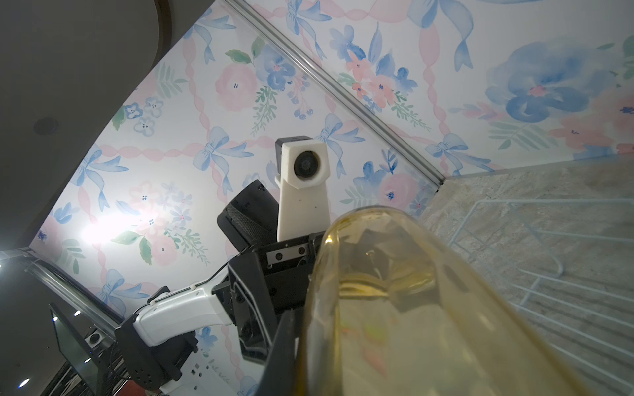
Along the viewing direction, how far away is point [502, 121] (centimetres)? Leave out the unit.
44.5
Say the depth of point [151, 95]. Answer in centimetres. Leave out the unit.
70.1
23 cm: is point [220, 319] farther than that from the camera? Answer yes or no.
yes
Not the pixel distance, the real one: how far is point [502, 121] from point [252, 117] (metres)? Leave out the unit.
0.643
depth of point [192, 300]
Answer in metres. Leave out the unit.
0.314
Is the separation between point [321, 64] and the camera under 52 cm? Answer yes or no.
no
